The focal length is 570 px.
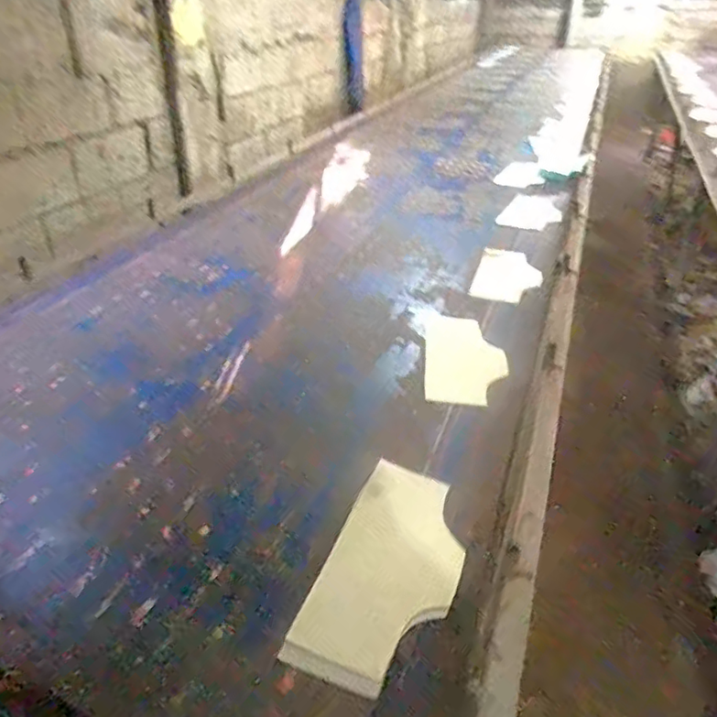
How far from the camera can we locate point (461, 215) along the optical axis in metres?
2.046

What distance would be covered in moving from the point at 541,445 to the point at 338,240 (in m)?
1.064

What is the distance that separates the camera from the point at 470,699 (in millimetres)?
645

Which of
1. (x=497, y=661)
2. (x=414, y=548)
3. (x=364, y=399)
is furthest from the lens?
(x=364, y=399)

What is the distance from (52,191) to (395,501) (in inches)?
74.92

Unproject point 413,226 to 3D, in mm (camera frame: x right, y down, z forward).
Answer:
(189, -455, 1936)

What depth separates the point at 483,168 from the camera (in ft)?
8.657

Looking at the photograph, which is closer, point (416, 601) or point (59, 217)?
point (416, 601)

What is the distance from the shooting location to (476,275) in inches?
63.04

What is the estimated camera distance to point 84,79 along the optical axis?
226.0 cm

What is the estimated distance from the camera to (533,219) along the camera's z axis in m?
1.997

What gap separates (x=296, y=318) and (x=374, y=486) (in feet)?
1.944

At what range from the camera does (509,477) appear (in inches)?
36.68

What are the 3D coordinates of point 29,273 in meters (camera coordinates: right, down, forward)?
(-1.158, -0.301, 1.961)

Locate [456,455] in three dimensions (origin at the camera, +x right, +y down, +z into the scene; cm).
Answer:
(16.6, 16.4, 97.8)

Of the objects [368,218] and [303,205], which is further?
[303,205]

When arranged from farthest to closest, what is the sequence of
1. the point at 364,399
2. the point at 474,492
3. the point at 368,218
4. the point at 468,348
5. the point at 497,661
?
the point at 368,218 > the point at 468,348 > the point at 364,399 > the point at 474,492 > the point at 497,661

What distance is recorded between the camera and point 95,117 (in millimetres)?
2353

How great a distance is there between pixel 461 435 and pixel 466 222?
116.2 centimetres

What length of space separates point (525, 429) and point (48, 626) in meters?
0.780

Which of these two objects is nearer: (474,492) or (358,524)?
(358,524)

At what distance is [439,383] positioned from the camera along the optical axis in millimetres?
1158

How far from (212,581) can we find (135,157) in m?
2.332
